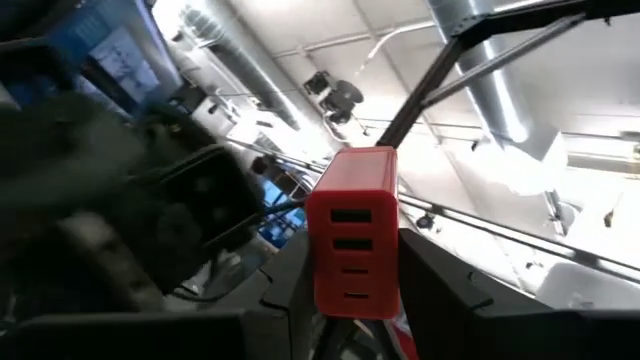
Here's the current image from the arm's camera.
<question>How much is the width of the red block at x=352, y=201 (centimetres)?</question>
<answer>approximately 2.6 centimetres</answer>
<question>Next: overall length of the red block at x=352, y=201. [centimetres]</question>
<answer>approximately 6.3 centimetres</answer>
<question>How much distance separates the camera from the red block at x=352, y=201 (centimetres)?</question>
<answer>approximately 9.4 centimetres</answer>
